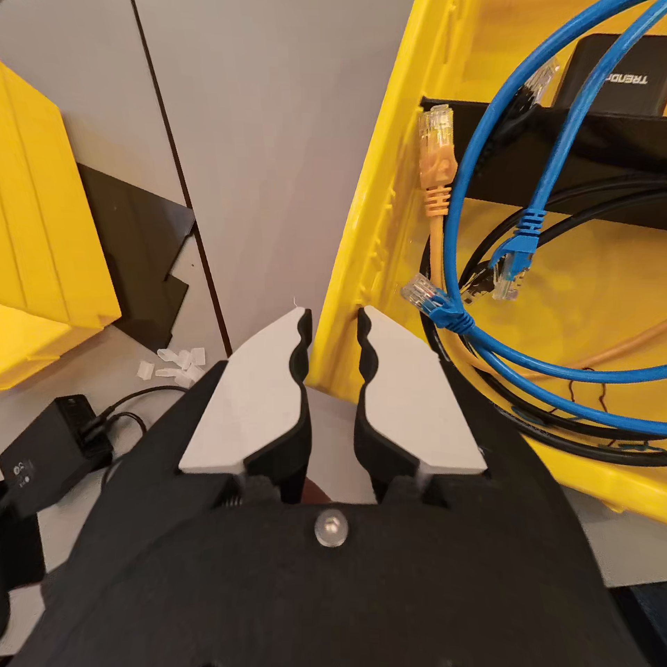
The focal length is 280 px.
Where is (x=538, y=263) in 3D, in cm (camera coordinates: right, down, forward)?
(13.3, -4.5, 18.2)

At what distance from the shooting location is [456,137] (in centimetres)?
14.0

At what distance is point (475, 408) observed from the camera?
0.250 ft

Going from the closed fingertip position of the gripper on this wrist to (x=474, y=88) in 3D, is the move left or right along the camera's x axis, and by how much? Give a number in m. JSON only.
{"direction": "right", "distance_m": 0.096}

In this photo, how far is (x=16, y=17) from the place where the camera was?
0.342 metres

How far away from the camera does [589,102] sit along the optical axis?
100 millimetres

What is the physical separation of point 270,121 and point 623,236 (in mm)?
270

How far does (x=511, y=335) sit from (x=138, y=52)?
446 millimetres

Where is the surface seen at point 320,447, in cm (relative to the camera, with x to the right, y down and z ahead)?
(-1.0, 8.7, 21.4)

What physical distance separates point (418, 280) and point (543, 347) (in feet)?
0.359

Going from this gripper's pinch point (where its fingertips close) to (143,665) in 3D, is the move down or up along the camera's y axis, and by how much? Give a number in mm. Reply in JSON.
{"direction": "down", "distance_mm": 53}

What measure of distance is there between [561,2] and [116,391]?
0.460 meters

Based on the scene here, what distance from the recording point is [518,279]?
0.429 ft

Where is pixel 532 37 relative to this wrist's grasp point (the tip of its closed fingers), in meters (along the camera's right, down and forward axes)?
(0.129, -0.183, 0.040)

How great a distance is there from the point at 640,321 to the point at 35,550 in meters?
0.568

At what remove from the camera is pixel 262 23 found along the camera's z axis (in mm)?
246

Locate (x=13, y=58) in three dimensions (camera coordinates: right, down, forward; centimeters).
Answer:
(-38.7, -33.3, 33.9)

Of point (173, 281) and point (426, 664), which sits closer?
point (426, 664)

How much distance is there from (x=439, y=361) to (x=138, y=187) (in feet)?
1.110

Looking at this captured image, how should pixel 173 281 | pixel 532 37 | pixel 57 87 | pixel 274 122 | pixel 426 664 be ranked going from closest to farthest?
pixel 426 664
pixel 532 37
pixel 274 122
pixel 173 281
pixel 57 87

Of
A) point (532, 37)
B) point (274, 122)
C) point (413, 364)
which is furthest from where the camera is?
point (274, 122)

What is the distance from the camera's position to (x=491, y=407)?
0.076 m

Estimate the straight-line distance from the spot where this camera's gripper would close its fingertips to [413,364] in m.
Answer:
0.061

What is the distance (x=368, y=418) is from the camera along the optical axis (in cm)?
7.3

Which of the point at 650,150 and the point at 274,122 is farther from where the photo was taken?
the point at 274,122

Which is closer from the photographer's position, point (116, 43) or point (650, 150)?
point (650, 150)

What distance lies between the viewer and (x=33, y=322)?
31.7 centimetres
